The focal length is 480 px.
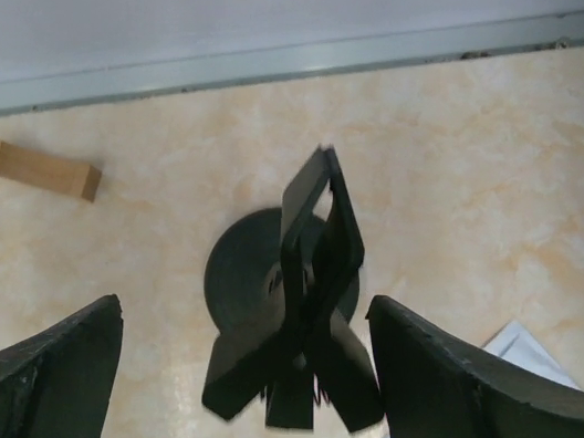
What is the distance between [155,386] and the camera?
331 mm

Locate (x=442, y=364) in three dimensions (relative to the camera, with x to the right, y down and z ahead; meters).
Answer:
(0.029, 0.028, 0.094)

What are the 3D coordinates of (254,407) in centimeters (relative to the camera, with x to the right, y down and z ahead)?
(-2.7, 13.4, 33.3)

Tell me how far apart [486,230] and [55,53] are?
34.5 cm

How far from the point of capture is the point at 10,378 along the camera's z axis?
77 mm

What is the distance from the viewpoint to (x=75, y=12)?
307mm

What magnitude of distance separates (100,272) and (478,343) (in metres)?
0.280

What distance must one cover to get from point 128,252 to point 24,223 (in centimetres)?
8.1

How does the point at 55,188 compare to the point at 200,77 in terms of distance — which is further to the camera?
the point at 200,77

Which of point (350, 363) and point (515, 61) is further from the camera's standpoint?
point (515, 61)

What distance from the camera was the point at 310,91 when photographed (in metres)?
0.370

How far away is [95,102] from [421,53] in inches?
10.06

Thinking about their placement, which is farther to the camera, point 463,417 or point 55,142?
point 55,142

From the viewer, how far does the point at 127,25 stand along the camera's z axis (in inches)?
13.06

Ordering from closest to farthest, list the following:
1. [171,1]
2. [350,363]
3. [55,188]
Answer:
[350,363] → [171,1] → [55,188]

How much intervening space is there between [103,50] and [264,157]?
14.7 centimetres

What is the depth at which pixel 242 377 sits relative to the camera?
0.418 ft

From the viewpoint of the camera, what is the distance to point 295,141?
0.363 m

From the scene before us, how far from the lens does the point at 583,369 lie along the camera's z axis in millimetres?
353

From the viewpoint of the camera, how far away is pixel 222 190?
1.162 feet

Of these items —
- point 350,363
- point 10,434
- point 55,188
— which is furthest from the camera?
point 55,188

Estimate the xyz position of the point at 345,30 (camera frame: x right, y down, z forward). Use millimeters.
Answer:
(41, -146, 379)

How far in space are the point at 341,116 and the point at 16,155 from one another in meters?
0.240
